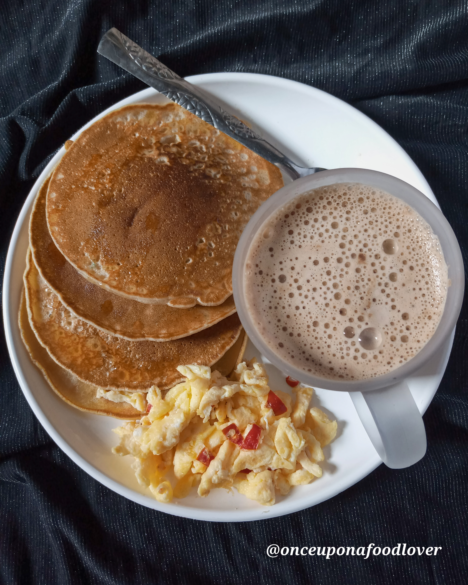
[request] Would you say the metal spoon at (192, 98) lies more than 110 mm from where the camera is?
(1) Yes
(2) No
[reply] 1
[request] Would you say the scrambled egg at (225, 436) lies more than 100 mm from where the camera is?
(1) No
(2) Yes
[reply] 2
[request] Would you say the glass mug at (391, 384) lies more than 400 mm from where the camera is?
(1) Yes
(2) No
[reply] 2
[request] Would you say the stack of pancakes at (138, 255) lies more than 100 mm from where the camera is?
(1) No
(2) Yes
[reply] 2
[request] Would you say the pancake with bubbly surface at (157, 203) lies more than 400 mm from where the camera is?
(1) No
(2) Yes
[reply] 1
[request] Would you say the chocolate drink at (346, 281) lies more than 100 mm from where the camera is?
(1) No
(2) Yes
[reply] 2
